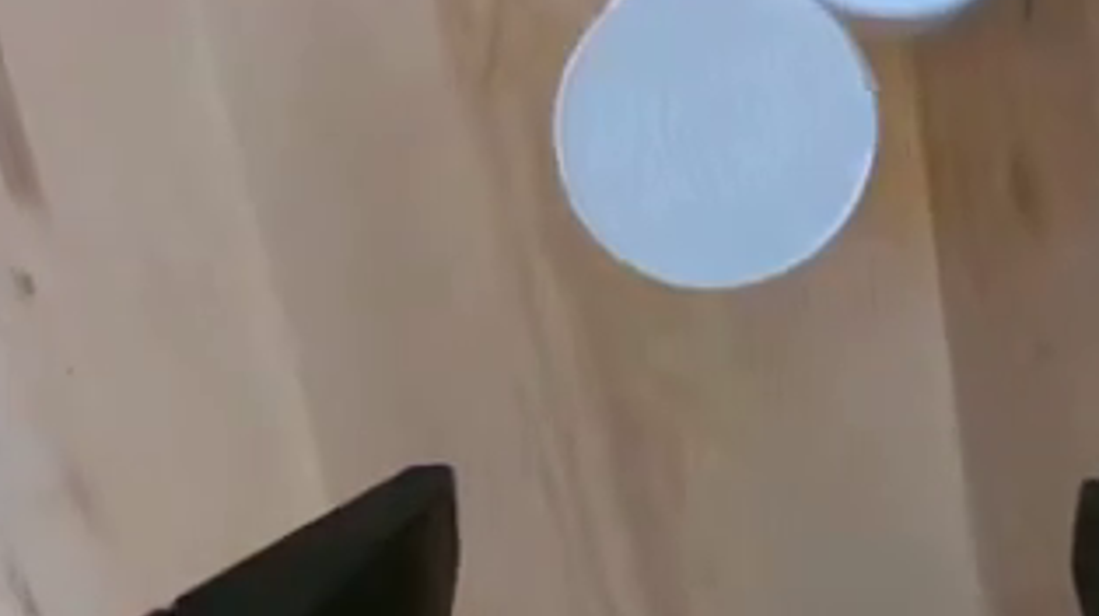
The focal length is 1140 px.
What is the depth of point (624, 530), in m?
0.242
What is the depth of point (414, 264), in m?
0.232
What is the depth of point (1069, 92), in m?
0.217
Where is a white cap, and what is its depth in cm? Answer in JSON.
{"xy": [719, 103], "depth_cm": 15.7}
